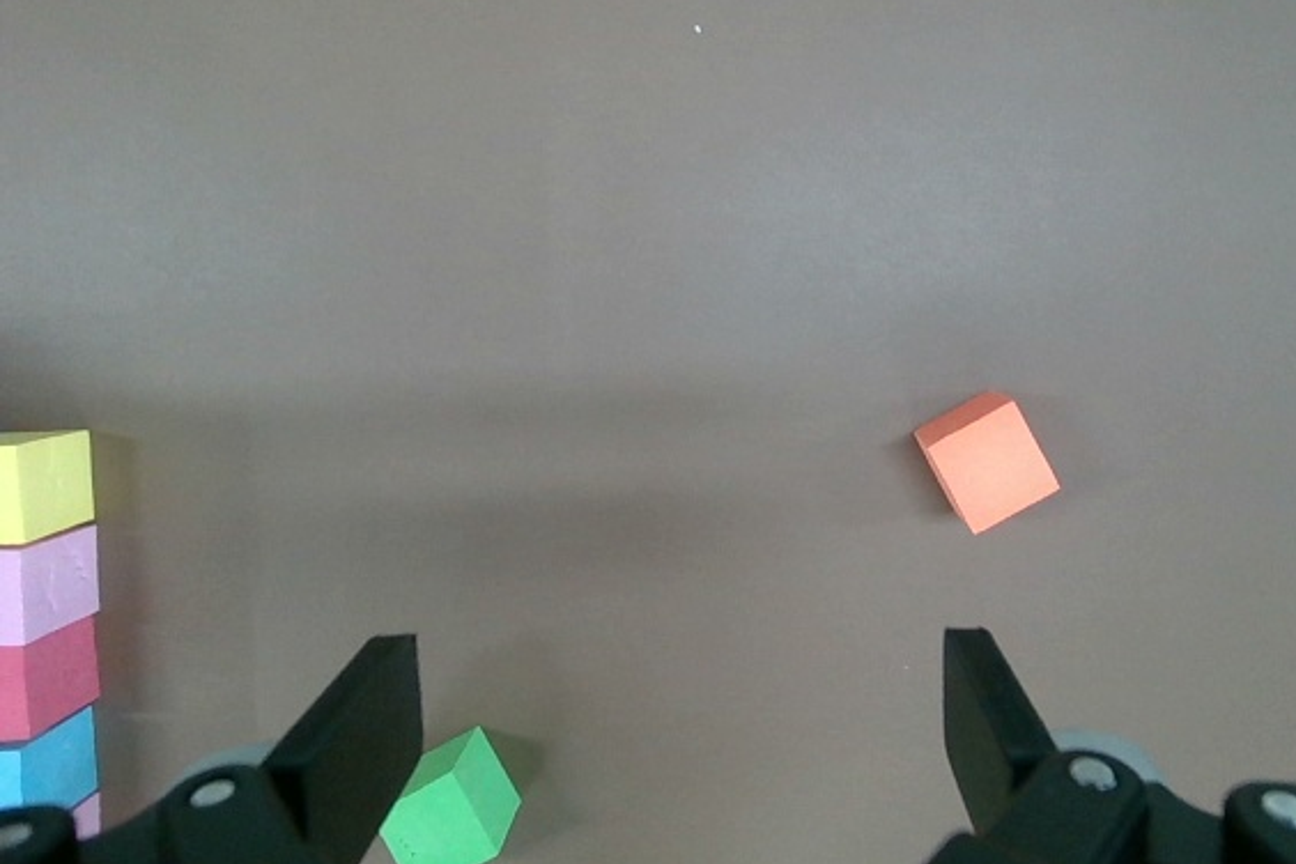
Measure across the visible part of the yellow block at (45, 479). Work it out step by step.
Real span: about 6.7 cm
Edge pixels: (44, 434), (47, 537)
Apparent span = sqrt((47 - 44)^2 + (537 - 434)^2) = 103 px
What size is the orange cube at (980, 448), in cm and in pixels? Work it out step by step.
Real span: about 7.1 cm
Edge pixels: (959, 408), (1014, 511)
Apparent span = sqrt((1014 - 959)^2 + (511 - 408)^2) = 117 px
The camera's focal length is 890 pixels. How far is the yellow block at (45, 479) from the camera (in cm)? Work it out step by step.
Distance from the camera = focal length * real span / apparent span = 890 * 6.7 / 103 = 57.9 cm
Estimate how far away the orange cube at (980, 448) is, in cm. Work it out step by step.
Distance from the camera = focal length * real span / apparent span = 890 * 7.1 / 117 = 54.0 cm
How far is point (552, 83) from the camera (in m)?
0.588
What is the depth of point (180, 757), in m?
0.614
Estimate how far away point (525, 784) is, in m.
0.613
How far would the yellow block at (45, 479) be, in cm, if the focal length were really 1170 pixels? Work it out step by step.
Distance from the camera = focal length * real span / apparent span = 1170 * 6.7 / 103 = 76.1 cm
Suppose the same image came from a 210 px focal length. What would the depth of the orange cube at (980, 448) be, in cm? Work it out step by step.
Distance from the camera = focal length * real span / apparent span = 210 * 7.1 / 117 = 12.7 cm
